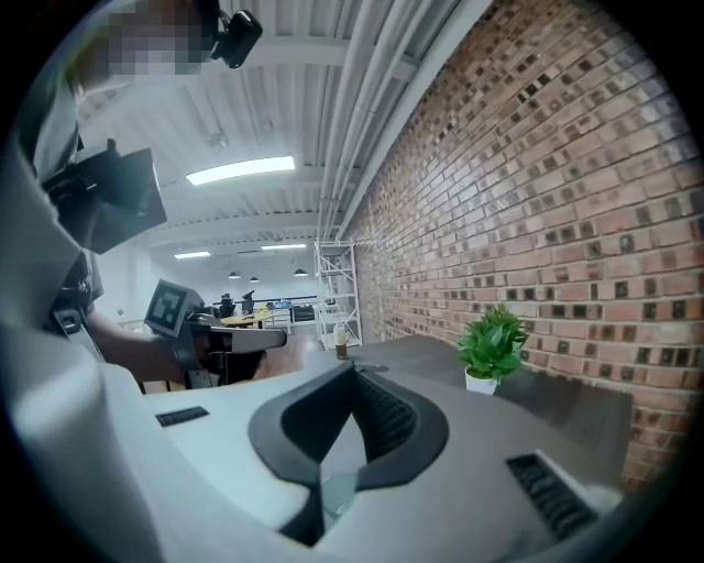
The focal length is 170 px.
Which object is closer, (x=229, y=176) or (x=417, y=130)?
(x=417, y=130)

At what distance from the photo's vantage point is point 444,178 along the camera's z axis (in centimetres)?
78.4

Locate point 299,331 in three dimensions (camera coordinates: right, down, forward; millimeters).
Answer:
(-1485, 1538, 4367)

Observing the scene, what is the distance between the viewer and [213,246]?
13.022 feet

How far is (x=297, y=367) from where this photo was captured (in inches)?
89.02

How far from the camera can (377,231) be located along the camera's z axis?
1776 millimetres

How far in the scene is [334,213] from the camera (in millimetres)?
3049

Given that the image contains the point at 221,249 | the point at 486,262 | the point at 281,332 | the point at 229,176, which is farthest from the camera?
the point at 221,249

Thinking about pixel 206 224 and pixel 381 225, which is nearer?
pixel 381 225

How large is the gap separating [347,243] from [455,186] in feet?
7.009

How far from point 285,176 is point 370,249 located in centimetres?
162.3

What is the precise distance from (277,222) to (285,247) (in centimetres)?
96.4

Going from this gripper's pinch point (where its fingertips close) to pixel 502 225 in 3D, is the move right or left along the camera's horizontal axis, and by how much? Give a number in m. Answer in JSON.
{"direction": "right", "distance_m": 0.608}

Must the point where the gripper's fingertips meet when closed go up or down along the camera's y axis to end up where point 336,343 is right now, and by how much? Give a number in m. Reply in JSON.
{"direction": "down", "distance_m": 0.316}

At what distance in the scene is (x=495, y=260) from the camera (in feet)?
1.882

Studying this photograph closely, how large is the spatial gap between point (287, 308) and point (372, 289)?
10.154 feet

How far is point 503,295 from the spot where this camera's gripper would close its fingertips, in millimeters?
762

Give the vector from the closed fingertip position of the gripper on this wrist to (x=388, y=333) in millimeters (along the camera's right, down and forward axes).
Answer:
(380, 551, 1563)

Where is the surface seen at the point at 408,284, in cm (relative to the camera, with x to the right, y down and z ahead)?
(43.5, 6.3, 126.8)

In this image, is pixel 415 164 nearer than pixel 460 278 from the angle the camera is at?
No

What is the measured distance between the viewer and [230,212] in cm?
303.1

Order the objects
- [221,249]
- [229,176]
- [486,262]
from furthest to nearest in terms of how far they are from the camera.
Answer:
1. [221,249]
2. [229,176]
3. [486,262]

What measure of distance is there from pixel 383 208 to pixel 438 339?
128.1 cm

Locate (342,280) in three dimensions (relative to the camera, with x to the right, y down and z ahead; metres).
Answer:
(-0.236, 0.105, 3.670)

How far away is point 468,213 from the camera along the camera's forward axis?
684mm

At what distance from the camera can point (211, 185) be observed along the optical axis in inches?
72.35

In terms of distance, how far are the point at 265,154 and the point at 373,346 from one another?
2544 mm
